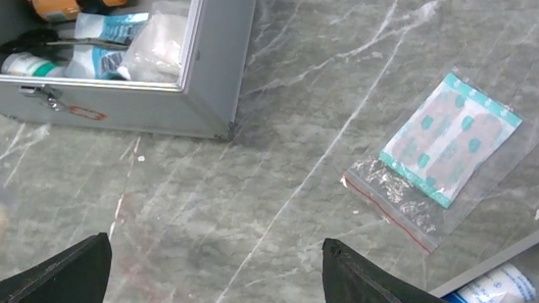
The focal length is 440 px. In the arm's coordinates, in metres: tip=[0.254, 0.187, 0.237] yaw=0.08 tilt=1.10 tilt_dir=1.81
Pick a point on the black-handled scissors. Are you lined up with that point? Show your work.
Black-handled scissors: pixel (42, 38)
Where the gripper would land if it went straight down: (308, 270)
Gap right in the picture ≈ -0.260 m
Gap up in the picture ≈ 0.239 m
Picture right, in the arm's axes = (cos(yaw), sin(yaw)) = (cos(0.08), sin(0.08)) = (0.997, 0.080)
Picture up, in the arm's axes = (-sin(yaw), cos(yaw)) = (-0.080, 0.997)
Move = gap right × picture right + gap up × picture up = -0.260 × (0.997, 0.080) + 0.239 × (-0.080, 0.997) = (-0.278, 0.217) m
Target = tip + move = (0.254, 0.187) + (-0.278, 0.217) = (-0.024, 0.404) m
Distance to move = √((-0.278)² + 0.217²) = 0.353 m
Lined up (within 0.02 m)? 0.353 ≥ 0.02, so no
